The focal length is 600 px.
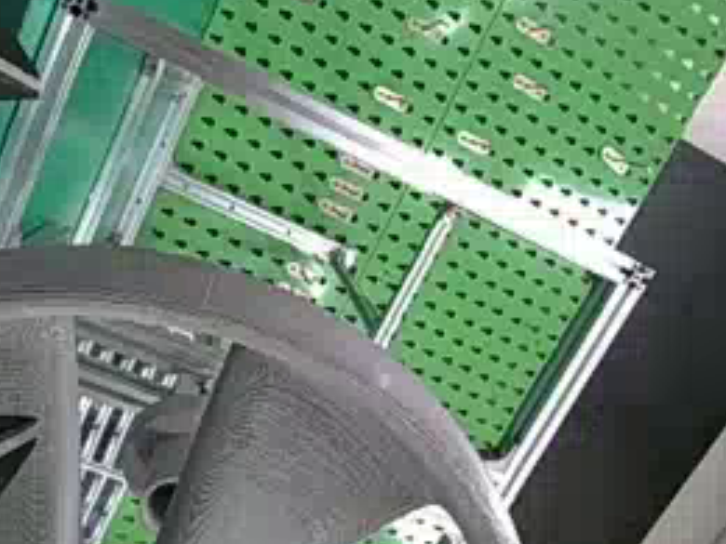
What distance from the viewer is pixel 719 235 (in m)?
1.537

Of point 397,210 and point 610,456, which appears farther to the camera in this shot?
point 610,456

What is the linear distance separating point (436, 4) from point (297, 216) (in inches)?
19.86

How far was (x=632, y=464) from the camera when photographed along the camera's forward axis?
1.674 meters

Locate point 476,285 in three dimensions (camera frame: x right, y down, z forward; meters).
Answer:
(0.247, 0.030, 1.374)

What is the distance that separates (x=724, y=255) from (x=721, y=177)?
0.194 metres

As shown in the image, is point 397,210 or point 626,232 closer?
point 397,210

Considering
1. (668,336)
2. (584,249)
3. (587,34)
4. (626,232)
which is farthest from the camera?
(668,336)

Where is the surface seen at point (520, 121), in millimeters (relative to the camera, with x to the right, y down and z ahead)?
(327, -317, 1293)

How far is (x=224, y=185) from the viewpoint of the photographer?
1.201 m

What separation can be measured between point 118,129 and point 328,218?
602 millimetres

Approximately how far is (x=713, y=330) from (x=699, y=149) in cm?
46.4

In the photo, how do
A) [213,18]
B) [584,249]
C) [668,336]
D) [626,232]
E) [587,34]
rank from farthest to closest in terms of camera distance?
[668,336] → [626,232] → [587,34] → [213,18] → [584,249]

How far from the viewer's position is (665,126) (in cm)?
136.4

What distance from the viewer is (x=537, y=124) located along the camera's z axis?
1303mm

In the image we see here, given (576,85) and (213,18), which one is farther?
(576,85)

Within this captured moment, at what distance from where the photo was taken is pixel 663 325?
1.572 meters

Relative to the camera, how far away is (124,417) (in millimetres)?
1124

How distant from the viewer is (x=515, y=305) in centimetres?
140.7

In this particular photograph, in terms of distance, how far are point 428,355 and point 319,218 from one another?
0.407 metres

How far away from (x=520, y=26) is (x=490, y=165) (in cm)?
28.4

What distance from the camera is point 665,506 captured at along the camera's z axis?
5.695 feet

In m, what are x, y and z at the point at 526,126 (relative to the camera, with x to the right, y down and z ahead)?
(0.340, -0.306, 1.299)
